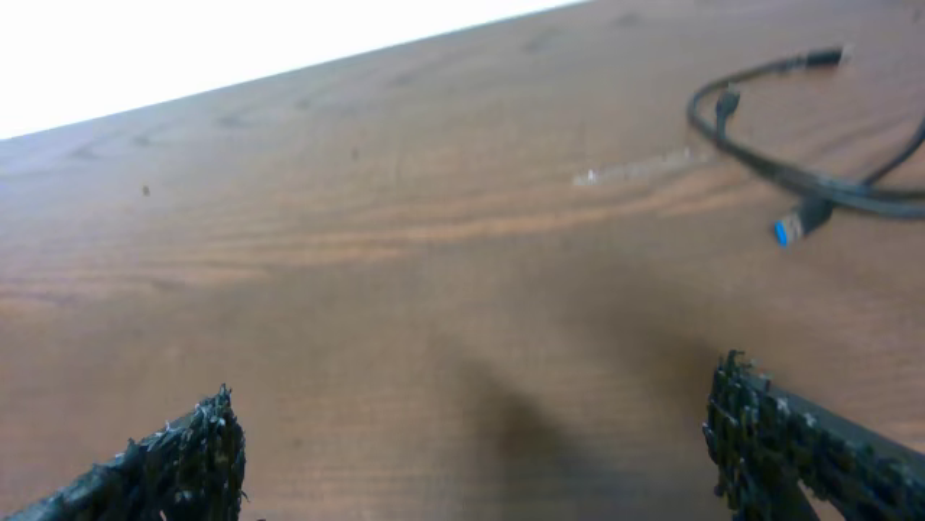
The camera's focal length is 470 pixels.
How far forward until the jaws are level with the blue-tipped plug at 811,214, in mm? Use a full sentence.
The approach depth from the fingertips to the blue-tipped plug at 811,214 is about 155 mm.
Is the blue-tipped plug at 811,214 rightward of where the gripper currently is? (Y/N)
Y
